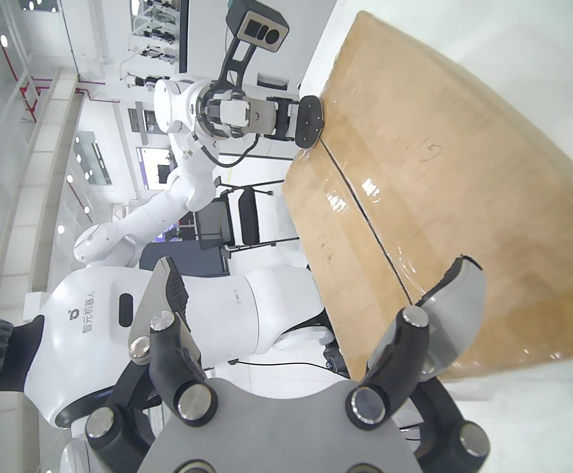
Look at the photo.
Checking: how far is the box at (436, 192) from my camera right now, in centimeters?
Somewhere near 15.6 cm.

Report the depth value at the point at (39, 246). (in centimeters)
The depth is 377.0 cm.

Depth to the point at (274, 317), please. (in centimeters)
It's 53.8 cm away.

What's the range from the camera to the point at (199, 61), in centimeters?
I'd say 73.8 cm.

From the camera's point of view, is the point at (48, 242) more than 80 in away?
Yes

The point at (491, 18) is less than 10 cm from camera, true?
No

